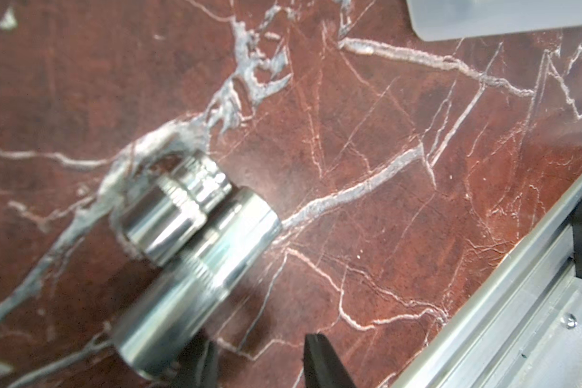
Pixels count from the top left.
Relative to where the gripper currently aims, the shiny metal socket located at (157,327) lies 0.024 metres to the left and 0.021 metres up.
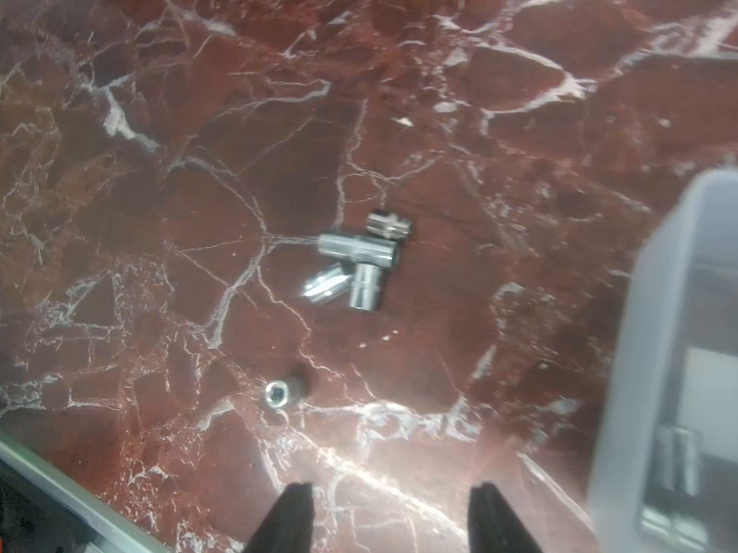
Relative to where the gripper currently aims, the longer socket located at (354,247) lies 0.021 metres to the left and 0.010 metres up.
